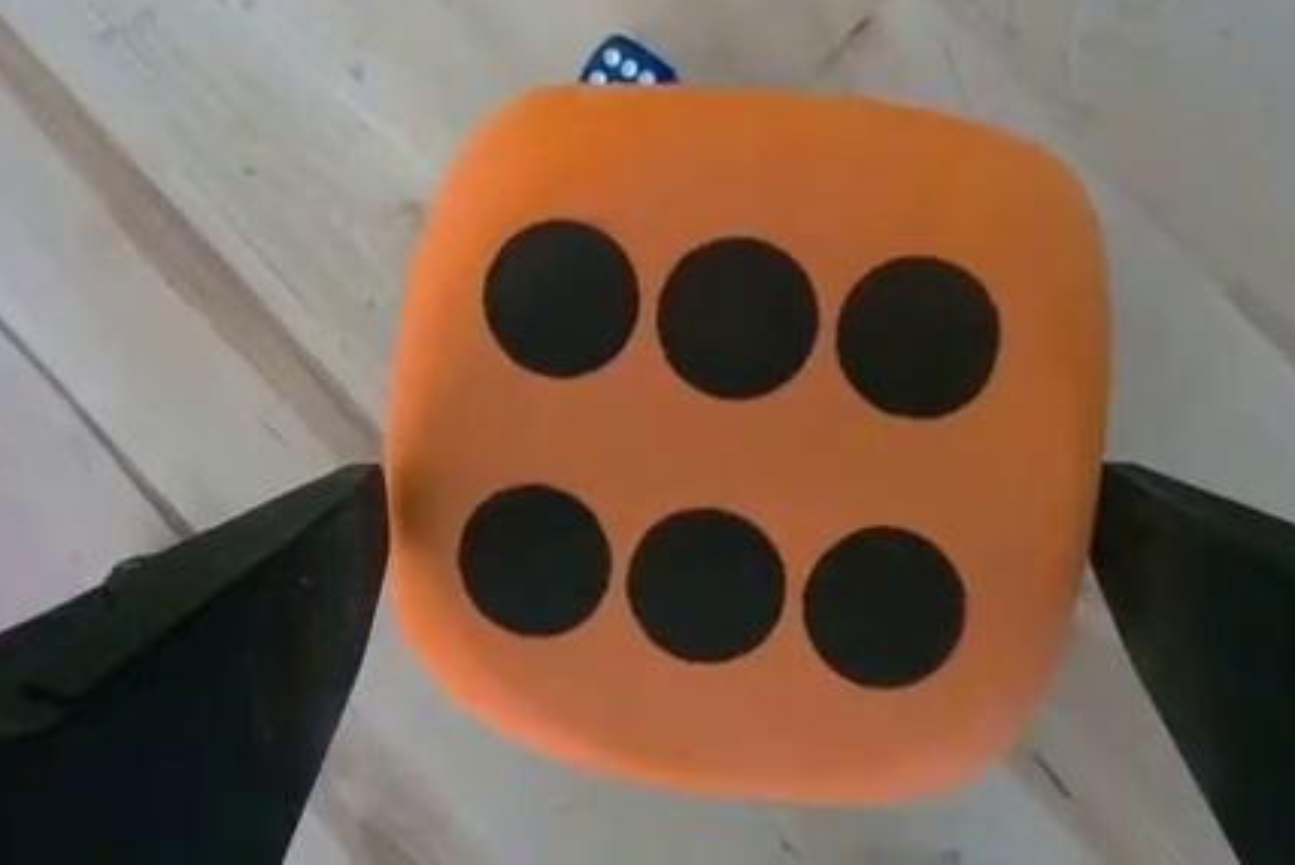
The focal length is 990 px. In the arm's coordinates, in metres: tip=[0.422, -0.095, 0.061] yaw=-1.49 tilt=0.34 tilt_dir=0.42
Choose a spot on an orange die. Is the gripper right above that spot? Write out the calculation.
Orange die: at (738, 441)
Going straight down, the gripper lands at: (745, 499)
Gap right in the picture ≈ 0.000 m
Gap up in the picture ≈ 0.007 m
Picture right, in the arm's axes = (cos(yaw), sin(yaw)) = (cos(-1.49), sin(-1.49)) = (0.081, -0.997)
Picture up, in the arm's axes = (-sin(yaw), cos(yaw)) = (0.997, 0.081)
Move = gap right × picture right + gap up × picture up = 0.000 × (0.081, -0.997) + 0.007 × (0.997, 0.081) = (0.007, 0.001) m
New position = tip + move = (0.422, -0.095) + (0.007, 0.001) = (0.429, -0.094) m
Distance to move = √(0.007² + 0.001²) = 0.007 m
Lined up (within 0.02 m)? 0.007 < 0.02, so yes
